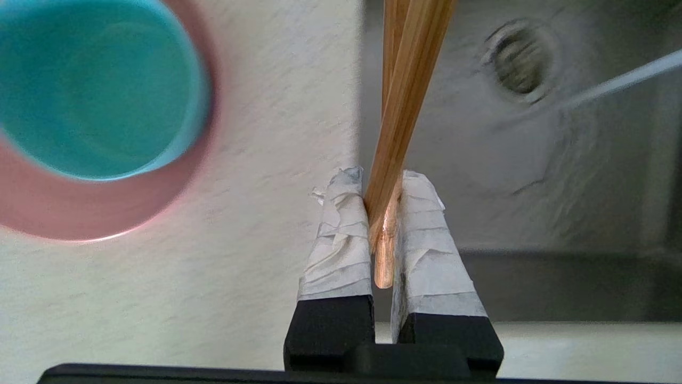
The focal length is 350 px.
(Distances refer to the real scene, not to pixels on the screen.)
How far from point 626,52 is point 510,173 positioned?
0.269 metres

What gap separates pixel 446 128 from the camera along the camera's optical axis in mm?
519

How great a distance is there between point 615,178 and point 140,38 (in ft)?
2.081

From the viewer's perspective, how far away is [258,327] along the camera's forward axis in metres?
0.273

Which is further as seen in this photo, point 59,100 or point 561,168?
point 561,168

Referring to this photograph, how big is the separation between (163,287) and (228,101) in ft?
0.489

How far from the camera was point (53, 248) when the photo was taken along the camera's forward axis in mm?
254

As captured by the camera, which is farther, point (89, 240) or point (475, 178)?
point (475, 178)

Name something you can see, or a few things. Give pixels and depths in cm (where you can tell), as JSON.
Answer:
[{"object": "teal bowl", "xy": [95, 85], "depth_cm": 23.9}, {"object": "chopsticks", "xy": [399, 101]}, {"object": "pink plate", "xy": [106, 213], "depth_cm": 24.2}]

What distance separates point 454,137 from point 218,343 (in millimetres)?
417

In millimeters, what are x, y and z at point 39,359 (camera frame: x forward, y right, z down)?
(261, -230, 124)

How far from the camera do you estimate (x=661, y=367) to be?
1.014 feet

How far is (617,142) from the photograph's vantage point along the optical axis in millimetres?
529

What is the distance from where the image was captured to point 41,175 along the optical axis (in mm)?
238

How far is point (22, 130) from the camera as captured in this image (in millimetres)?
220

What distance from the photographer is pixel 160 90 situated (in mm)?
241

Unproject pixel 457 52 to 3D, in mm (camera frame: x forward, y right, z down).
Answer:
(521, 173, -216)
